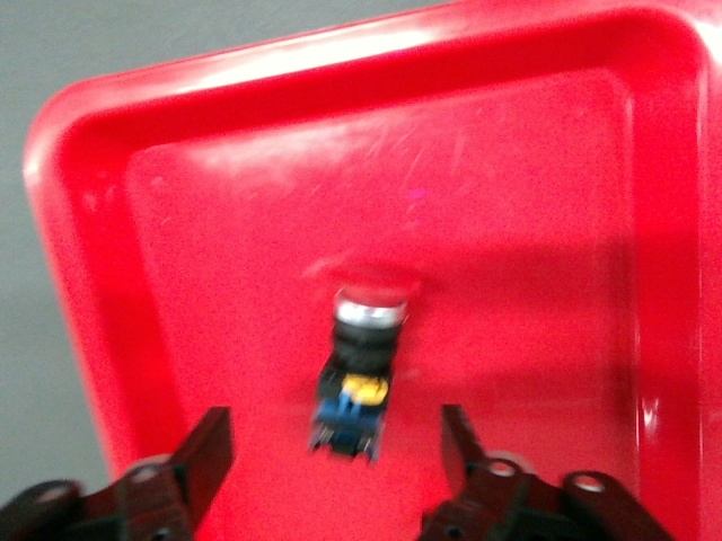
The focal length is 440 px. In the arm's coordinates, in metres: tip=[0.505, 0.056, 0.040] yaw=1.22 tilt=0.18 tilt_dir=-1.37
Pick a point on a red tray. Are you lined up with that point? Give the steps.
Red tray: at (508, 162)
Spot straight below the gripper: (344, 421)
Offset right in the picture ≈ 0.065 m
Offset up in the picture ≈ 0.102 m
Picture right, in the arm's axes = (cos(yaw), sin(yaw)) = (cos(1.22), sin(1.22)) = (0.344, 0.939)
Picture up, in the arm's axes = (-sin(yaw), cos(yaw)) = (-0.939, 0.344)
Move = offset right · picture right + offset up · picture up = 0.065 · (0.344, 0.939) + 0.102 · (-0.939, 0.344) = (-0.073, 0.096) m
Goal = tip + move = (0.505, 0.056) + (-0.073, 0.096) = (0.432, 0.152) m
Length of the move = √((-0.073)² + 0.096²) = 0.121 m
Lined up (within 0.02 m)? 0.121 ≥ 0.02, so no
